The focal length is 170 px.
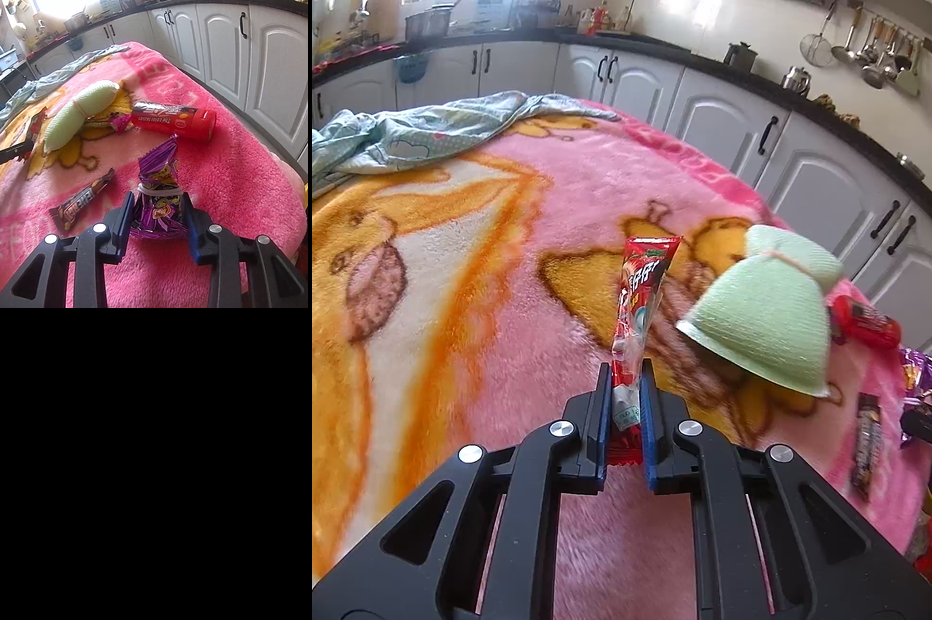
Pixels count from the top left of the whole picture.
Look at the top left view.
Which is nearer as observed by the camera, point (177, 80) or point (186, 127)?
point (186, 127)

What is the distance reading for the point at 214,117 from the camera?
14.6cm

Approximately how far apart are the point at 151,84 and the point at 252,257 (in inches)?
10.47

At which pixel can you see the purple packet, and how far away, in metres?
[159, 192], 0.105 metres

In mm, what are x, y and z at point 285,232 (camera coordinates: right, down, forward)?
(100, 60, 84)

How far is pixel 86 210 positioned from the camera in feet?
0.466

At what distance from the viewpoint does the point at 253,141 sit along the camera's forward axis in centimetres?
14.2

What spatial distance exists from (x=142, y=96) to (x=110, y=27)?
1516 mm

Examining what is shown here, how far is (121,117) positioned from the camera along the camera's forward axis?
194 millimetres

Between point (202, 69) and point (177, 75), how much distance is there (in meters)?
0.913

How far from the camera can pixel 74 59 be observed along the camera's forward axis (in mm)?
1261

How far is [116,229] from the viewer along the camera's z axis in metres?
0.078

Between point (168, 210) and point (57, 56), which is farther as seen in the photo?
point (57, 56)

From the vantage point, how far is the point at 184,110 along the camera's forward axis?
0.155m

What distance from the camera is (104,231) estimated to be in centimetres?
7.5

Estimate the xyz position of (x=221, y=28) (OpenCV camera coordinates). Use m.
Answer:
(0.333, -0.630, 0.591)

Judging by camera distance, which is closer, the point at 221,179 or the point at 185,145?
the point at 221,179

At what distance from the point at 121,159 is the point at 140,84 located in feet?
0.533
